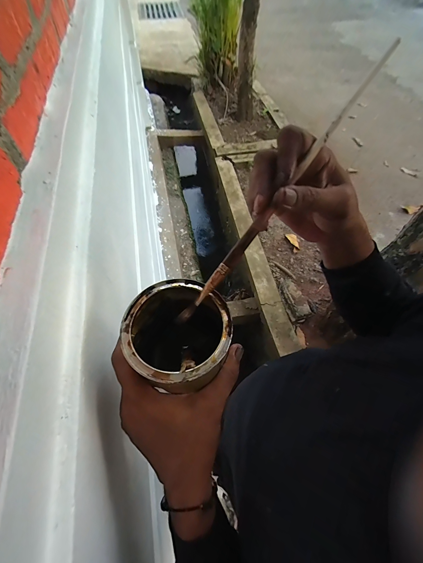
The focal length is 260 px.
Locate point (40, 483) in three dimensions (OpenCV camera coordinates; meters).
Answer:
(-0.112, 0.133, 0.169)

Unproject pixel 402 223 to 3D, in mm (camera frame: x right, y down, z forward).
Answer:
(1413, -432, 1901)

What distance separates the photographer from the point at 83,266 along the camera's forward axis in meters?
0.29

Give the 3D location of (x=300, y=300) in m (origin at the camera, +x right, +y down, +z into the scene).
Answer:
(0.512, 0.110, 1.478)

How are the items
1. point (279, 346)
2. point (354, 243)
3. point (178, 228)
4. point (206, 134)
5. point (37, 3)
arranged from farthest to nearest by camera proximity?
point (206, 134) > point (178, 228) > point (279, 346) > point (37, 3) > point (354, 243)

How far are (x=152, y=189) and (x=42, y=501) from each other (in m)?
2.17

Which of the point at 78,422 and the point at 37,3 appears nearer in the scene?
the point at 78,422

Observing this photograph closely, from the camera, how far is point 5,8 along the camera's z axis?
0.887ft

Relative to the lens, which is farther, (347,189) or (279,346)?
(279,346)

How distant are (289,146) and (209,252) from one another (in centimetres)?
230.1

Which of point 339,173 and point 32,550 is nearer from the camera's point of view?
point 32,550

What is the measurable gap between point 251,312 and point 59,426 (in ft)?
4.87

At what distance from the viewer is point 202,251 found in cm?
242.4

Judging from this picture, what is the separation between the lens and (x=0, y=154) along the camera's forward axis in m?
0.22

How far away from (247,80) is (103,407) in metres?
2.80

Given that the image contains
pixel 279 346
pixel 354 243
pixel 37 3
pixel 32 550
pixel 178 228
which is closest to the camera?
pixel 32 550

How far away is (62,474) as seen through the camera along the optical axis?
190 mm

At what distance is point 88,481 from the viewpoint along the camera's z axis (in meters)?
0.20

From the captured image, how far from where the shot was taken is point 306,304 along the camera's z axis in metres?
1.46

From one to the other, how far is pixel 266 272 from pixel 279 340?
16.81 inches

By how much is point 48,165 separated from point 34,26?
0.22 m

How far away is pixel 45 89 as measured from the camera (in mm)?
342

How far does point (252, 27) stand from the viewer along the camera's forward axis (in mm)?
2015
